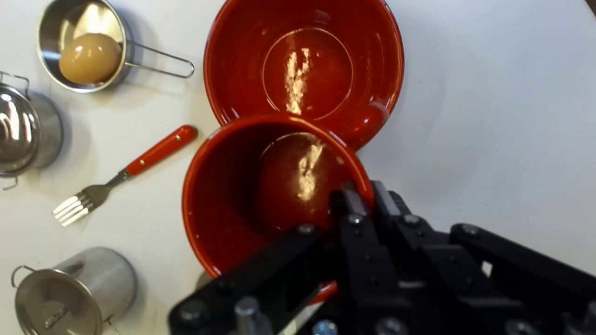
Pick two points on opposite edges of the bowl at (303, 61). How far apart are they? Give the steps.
Physical size ≈ 16.4 cm
Opposite edges: (204, 74), (402, 74)
Size in the image = 402 - 204 = 198 px
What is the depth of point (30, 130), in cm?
35.1
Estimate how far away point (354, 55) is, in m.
0.301
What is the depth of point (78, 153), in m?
0.384
